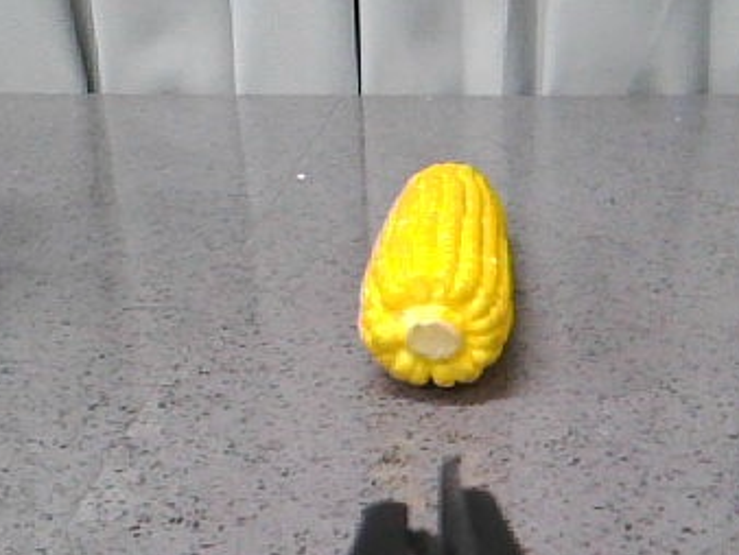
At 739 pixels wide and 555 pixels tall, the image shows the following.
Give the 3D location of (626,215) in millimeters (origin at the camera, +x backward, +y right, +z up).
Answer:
(-516, 124, 30)

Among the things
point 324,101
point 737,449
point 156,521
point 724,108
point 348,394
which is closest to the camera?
point 156,521

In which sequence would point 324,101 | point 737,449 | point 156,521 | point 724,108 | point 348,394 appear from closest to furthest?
point 156,521
point 737,449
point 348,394
point 724,108
point 324,101

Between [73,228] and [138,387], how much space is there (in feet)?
0.587

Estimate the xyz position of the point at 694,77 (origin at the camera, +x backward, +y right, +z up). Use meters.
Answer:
(-0.743, 0.226, 0.139)

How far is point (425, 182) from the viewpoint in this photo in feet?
1.447

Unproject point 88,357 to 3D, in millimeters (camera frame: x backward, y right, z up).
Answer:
(-392, -101, -29)

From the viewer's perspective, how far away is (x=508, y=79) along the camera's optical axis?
758mm

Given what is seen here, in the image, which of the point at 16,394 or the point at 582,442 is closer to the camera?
the point at 582,442

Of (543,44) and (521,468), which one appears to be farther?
(543,44)

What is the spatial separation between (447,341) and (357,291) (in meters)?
0.110

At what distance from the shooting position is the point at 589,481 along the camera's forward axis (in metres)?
0.305

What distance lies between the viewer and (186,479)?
1.032ft

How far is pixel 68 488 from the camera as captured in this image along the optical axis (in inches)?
12.28

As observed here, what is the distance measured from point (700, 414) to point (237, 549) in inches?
6.01

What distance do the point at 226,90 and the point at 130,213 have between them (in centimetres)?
26.8

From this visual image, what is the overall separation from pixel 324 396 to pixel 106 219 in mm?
222

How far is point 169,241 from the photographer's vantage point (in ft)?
1.650

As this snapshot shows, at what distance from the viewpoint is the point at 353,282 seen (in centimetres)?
44.8

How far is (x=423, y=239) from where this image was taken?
364 millimetres

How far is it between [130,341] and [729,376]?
0.704ft

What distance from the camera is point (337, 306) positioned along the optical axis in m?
0.427
